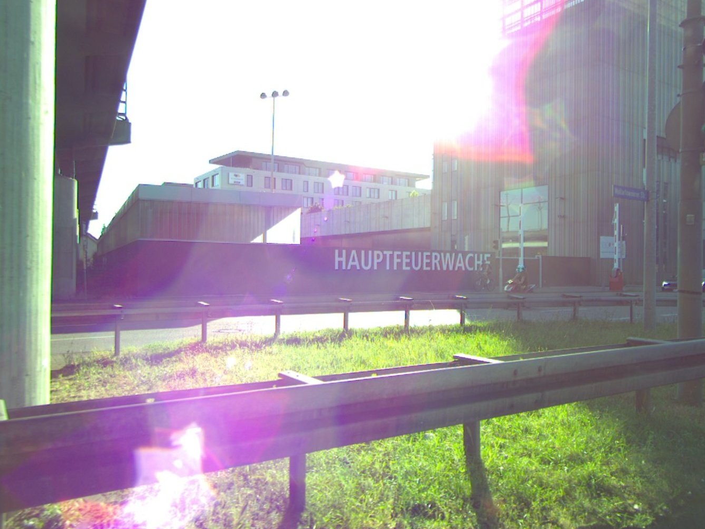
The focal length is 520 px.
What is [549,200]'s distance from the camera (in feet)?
148

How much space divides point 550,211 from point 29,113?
151ft

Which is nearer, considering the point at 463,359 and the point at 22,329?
the point at 22,329

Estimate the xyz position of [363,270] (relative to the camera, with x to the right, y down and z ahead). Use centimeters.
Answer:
(52, 30, 2913)

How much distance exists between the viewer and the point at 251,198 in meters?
25.1

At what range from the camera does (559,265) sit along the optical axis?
40.5 m

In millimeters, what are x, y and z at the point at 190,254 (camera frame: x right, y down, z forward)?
(-7495, -420, 23330)

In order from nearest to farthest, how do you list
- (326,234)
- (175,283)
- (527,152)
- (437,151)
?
(175,283) → (527,152) → (437,151) → (326,234)

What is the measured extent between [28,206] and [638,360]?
407 centimetres

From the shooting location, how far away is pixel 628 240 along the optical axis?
4495 cm

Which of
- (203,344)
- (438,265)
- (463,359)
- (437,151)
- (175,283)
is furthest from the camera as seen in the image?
(437,151)

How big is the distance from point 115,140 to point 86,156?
10.4ft

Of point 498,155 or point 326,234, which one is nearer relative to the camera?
point 498,155

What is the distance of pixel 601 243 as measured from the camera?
42747 millimetres

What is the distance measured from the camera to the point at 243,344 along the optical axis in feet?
26.0

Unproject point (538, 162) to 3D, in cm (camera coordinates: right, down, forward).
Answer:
(1562, -831, 4585)

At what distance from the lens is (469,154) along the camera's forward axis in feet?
170

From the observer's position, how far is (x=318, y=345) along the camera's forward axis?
8070 mm

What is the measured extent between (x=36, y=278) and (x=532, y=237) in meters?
53.2

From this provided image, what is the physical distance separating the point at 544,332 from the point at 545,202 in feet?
126

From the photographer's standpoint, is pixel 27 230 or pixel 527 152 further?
pixel 527 152

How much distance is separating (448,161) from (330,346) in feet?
160

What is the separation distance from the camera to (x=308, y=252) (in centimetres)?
2720
